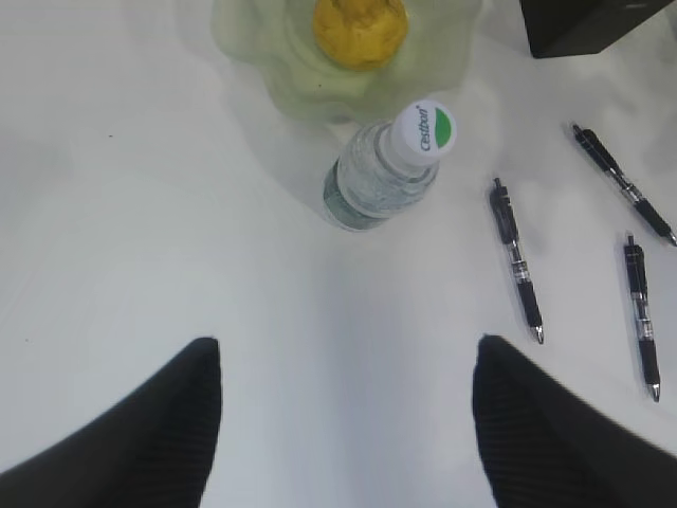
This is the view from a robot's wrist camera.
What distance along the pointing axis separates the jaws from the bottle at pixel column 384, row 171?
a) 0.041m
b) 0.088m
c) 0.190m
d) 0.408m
c) 0.190m

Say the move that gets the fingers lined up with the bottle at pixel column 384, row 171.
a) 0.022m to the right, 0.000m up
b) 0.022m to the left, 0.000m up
a) 0.022m to the right, 0.000m up

